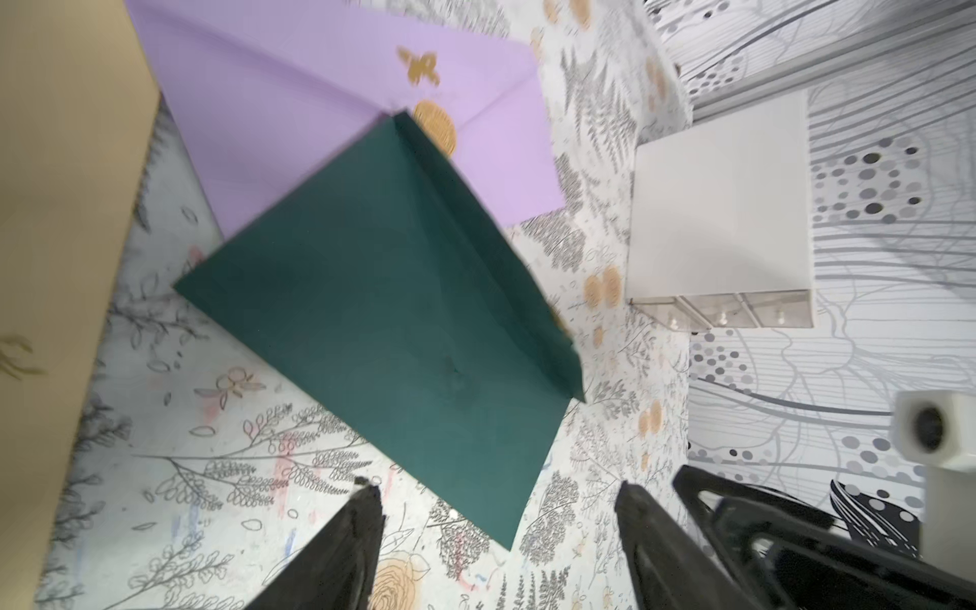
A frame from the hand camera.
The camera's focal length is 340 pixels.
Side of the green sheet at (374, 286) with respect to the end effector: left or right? Left.
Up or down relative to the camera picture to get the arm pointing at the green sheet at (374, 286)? Up.
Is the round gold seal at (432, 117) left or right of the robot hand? Left.
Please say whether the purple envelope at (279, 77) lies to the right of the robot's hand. No.
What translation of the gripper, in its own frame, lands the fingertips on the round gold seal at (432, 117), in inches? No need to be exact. 1 inch to the left, 4 inches up, 6 inches forward.
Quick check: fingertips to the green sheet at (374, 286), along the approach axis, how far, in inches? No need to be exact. 3 inches.
